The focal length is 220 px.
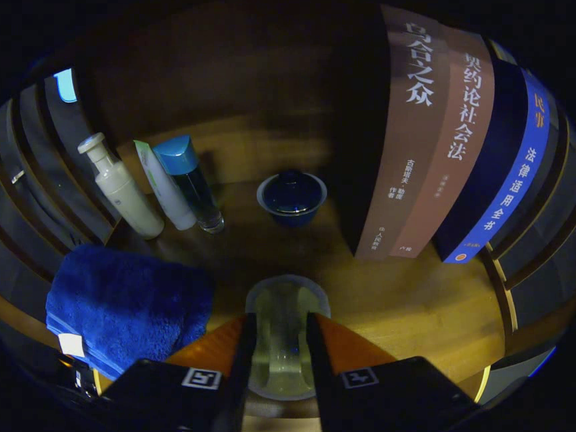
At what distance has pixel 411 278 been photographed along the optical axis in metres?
0.195

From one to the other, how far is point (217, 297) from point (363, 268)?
156mm

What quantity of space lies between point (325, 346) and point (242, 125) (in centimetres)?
28.4

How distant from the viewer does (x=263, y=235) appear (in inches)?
10.10

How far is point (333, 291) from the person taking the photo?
0.197 metres

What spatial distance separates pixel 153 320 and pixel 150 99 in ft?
1.004

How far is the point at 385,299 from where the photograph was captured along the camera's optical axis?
0.184m

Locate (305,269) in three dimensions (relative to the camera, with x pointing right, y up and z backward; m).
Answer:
(0.018, -0.063, -0.219)

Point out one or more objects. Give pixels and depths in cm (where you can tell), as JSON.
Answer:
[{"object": "countertop", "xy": [418, 309], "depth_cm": 16.9}, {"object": "clear glass", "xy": [286, 335]}, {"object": "lidded cup", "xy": [291, 197], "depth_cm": 22.6}, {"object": "blue towel", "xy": [128, 305], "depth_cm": 13.2}]

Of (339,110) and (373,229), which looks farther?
(339,110)

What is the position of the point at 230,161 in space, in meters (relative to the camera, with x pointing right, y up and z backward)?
(-0.084, 0.093, -0.307)

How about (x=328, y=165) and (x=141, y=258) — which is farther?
(x=328, y=165)

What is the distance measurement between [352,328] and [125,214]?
29.7cm

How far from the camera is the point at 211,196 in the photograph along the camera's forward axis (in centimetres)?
24.2

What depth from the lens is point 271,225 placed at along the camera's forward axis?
10.54 inches

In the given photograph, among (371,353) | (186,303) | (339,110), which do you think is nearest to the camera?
(371,353)

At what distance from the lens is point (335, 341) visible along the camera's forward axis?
93mm

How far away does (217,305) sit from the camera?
19.5 centimetres
